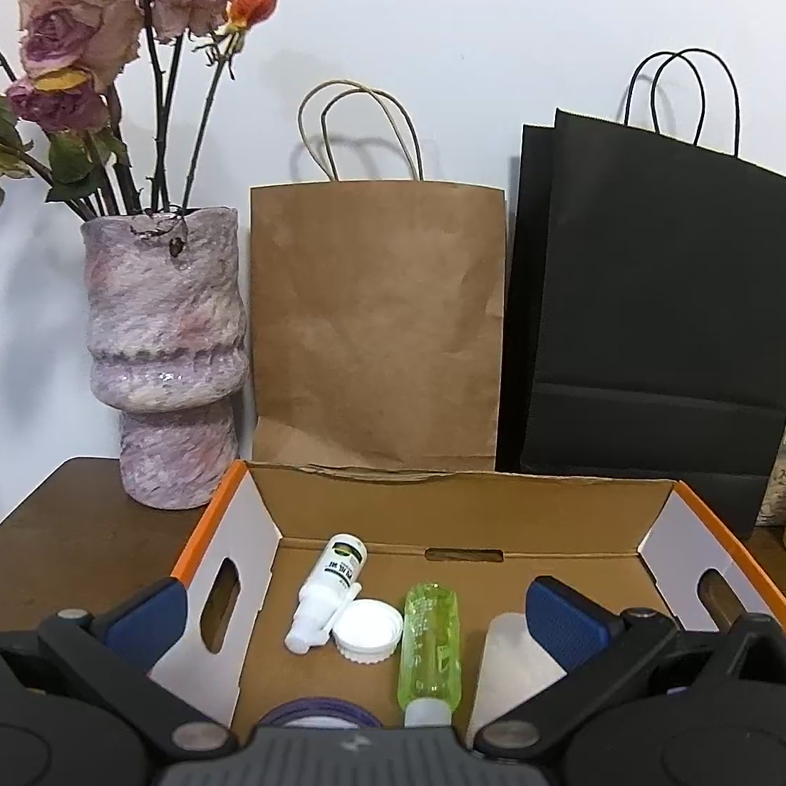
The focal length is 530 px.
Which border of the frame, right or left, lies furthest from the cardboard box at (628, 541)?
left
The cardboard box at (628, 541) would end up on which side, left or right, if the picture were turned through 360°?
right
